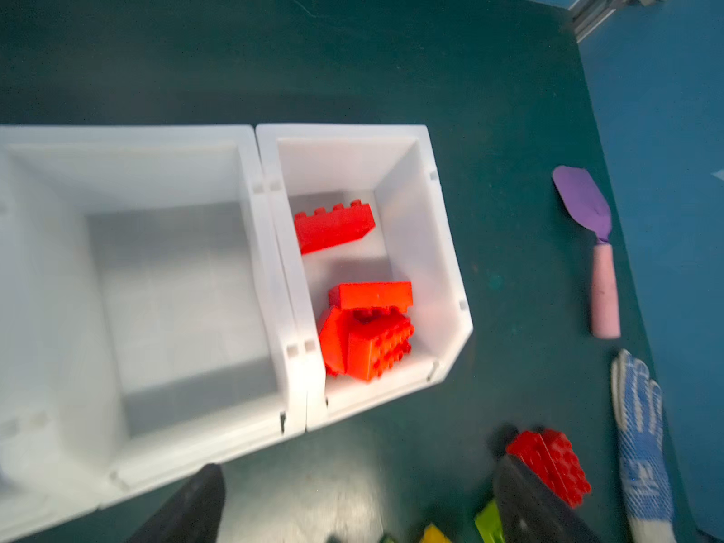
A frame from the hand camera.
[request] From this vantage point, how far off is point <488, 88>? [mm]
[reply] 370
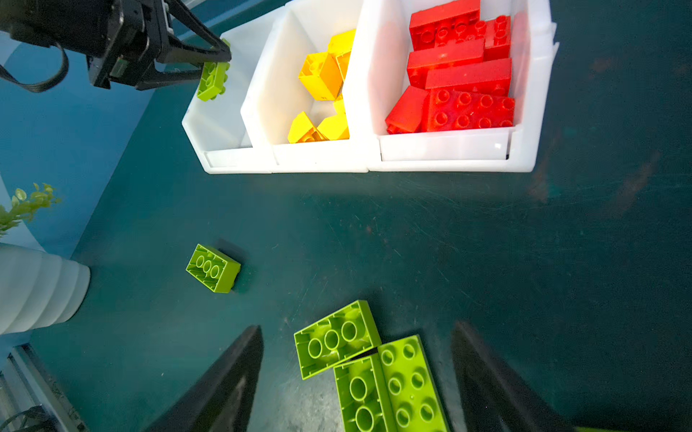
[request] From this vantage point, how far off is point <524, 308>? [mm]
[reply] 159
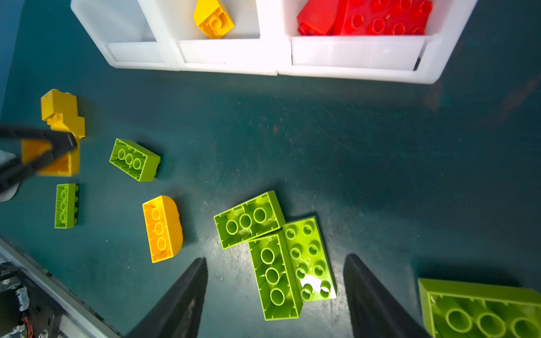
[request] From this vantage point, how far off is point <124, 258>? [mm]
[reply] 277
